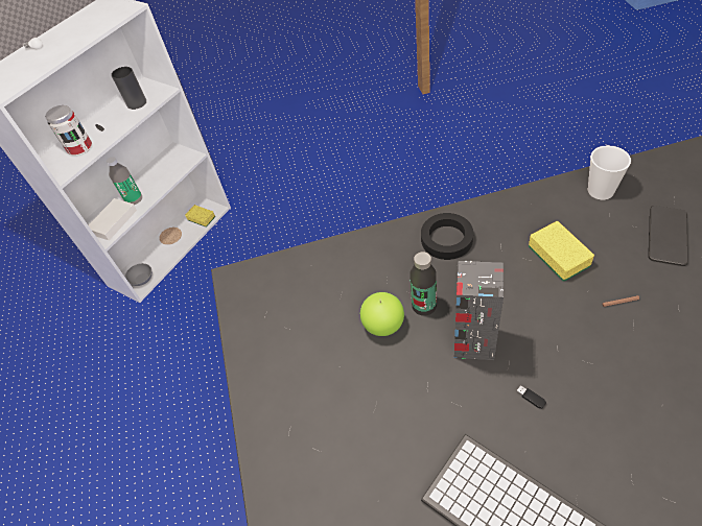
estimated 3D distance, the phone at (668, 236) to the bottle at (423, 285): 54.8 cm
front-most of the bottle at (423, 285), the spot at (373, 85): the bottle at (423, 285)
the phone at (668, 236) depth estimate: 116.9 cm
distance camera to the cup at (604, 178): 120.6 cm
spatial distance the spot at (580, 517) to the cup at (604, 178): 69.1 cm
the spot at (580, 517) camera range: 85.7 cm
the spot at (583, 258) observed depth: 112.5 cm
